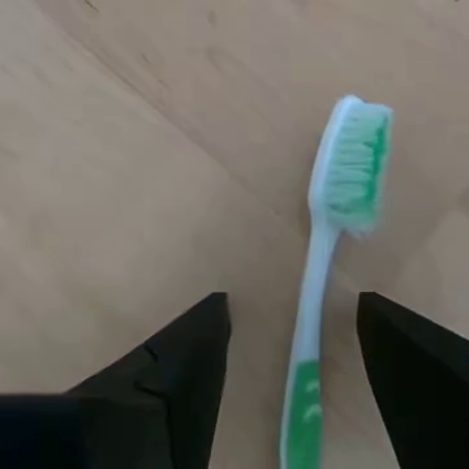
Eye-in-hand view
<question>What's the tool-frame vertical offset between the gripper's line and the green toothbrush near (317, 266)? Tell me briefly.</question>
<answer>11 mm up in the tool frame.</answer>
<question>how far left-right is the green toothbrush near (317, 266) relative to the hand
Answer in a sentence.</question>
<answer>It's 7 mm to the right.</answer>
